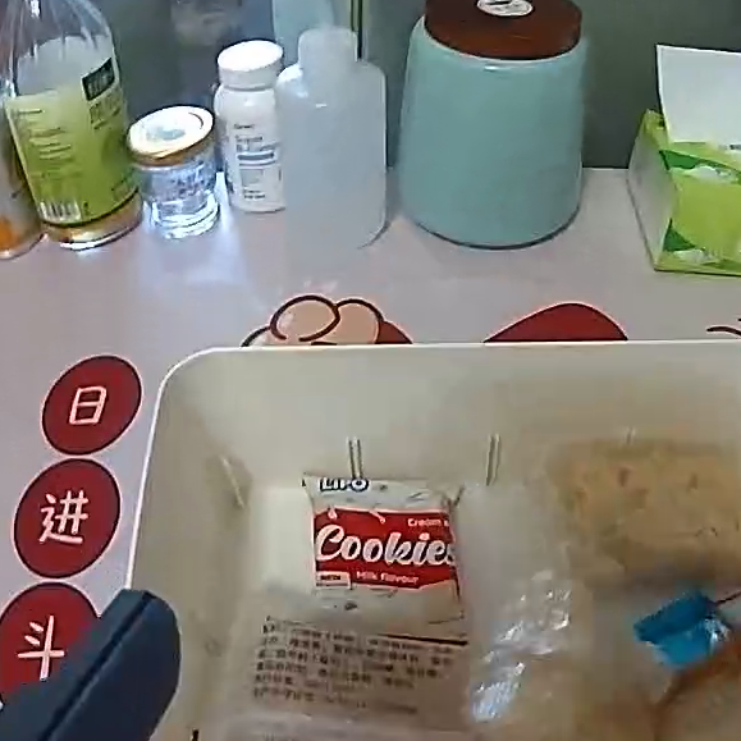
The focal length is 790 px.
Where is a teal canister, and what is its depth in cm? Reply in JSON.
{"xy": [501, 55], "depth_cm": 38.0}
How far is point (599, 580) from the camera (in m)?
0.317
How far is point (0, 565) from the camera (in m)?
0.307
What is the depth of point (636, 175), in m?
0.498
